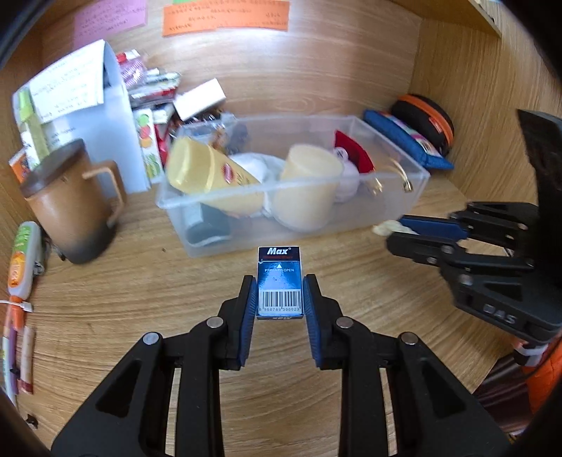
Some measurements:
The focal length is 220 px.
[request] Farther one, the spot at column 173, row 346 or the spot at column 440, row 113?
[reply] The spot at column 440, row 113
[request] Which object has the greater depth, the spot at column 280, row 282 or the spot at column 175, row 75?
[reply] The spot at column 175, row 75
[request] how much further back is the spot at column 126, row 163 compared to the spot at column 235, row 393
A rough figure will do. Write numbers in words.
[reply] Eleven centimetres
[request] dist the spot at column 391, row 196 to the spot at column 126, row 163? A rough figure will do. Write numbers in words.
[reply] Thirty-three centimetres
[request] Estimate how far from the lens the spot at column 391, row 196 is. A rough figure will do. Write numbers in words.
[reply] Twenty centimetres
